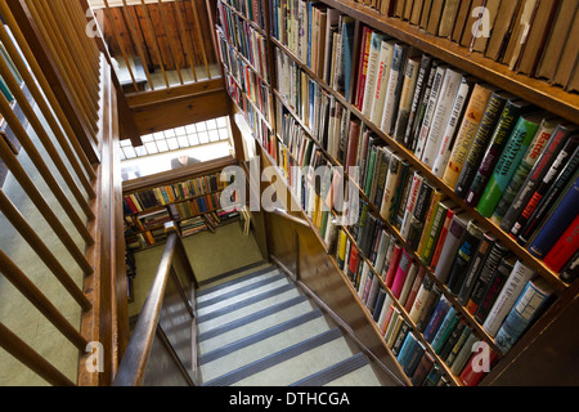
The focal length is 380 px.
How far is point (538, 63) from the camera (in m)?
0.725
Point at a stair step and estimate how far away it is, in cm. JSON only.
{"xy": [277, 361], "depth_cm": 188.7}
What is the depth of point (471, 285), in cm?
97.1
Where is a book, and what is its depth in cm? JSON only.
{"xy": [496, 148], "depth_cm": 82.5}
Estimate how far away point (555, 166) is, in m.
0.746
